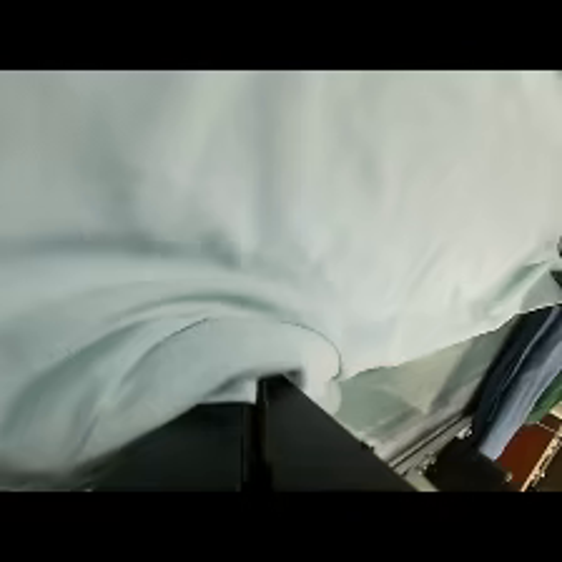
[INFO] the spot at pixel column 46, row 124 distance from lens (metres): 0.121
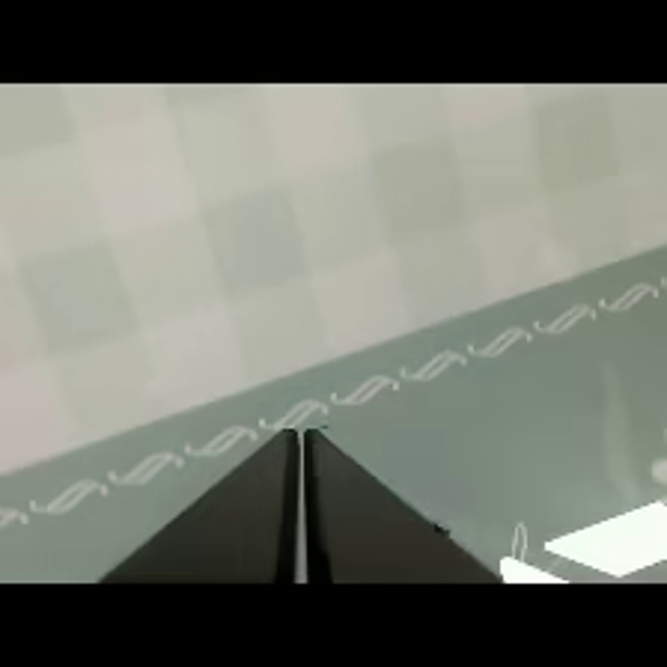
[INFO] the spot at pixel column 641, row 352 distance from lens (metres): 0.361
